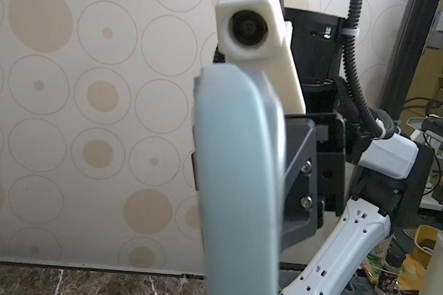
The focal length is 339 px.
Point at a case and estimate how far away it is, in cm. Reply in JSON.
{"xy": [238, 208], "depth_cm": 5.4}
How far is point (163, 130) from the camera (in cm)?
69.1
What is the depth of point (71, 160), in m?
0.680
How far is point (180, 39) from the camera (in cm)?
64.2
